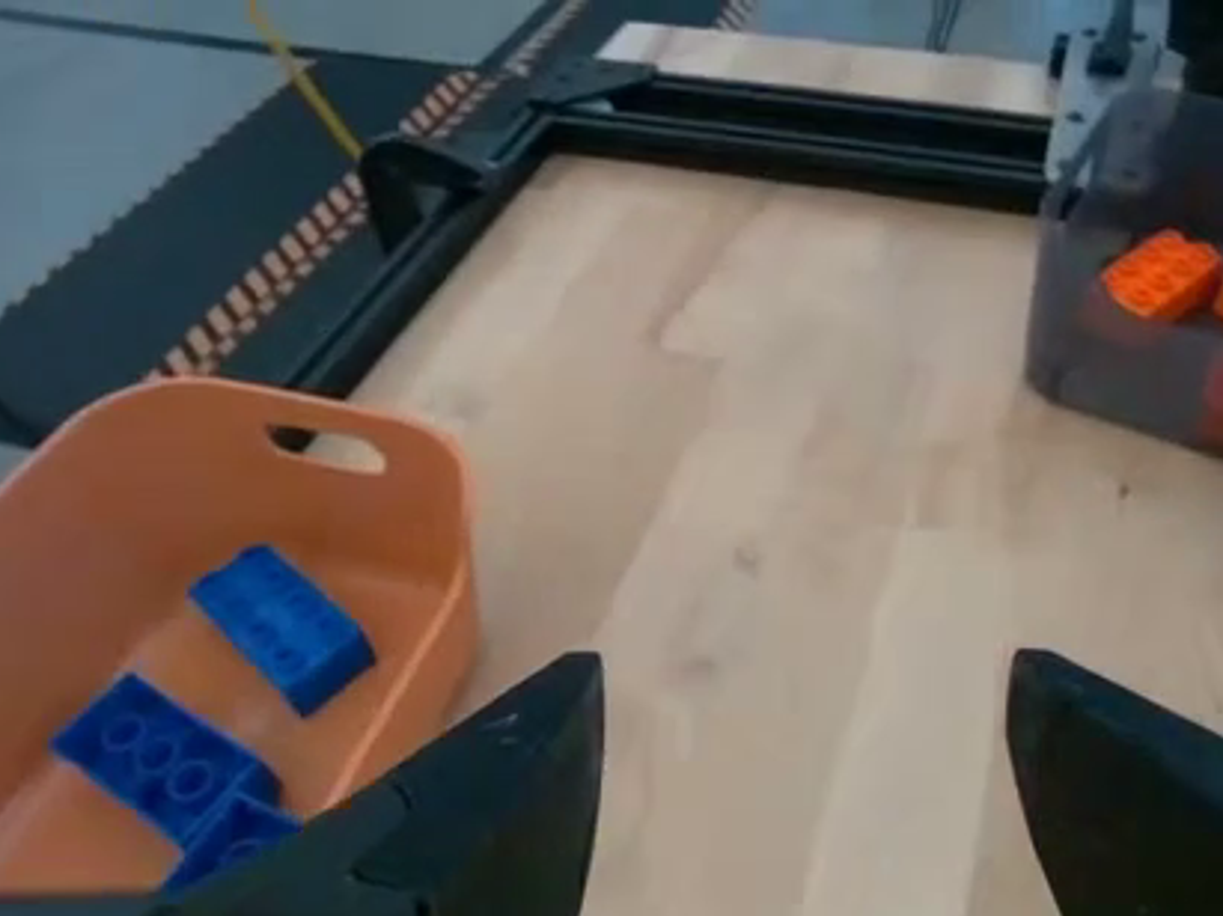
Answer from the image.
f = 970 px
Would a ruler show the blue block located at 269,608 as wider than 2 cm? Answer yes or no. Yes
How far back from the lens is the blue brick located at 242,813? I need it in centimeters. I'd say 28.1 cm.
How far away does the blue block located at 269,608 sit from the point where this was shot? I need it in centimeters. 33.2 cm or so.
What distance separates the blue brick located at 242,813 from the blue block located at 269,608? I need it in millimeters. Close to 78 mm.
